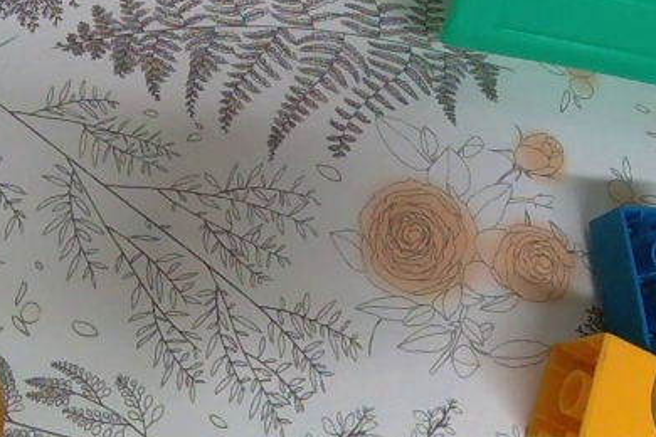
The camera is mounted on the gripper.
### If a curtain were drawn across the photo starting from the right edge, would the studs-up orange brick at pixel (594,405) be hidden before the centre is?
Yes

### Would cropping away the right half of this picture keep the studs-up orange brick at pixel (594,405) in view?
No

